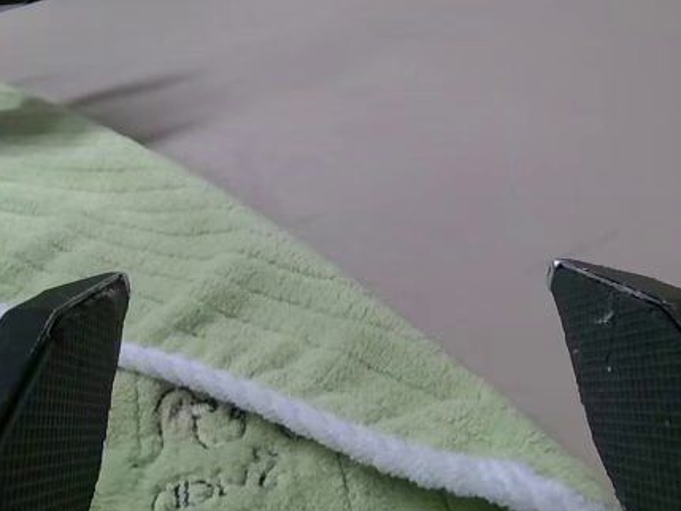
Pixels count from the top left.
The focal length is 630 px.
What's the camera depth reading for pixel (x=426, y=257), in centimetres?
25.0 cm
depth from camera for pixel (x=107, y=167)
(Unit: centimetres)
30.8 cm
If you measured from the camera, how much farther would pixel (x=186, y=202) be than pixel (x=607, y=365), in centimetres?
18.3 cm
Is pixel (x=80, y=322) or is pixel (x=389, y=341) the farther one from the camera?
pixel (x=389, y=341)
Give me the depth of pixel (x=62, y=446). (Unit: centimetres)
7.0 cm
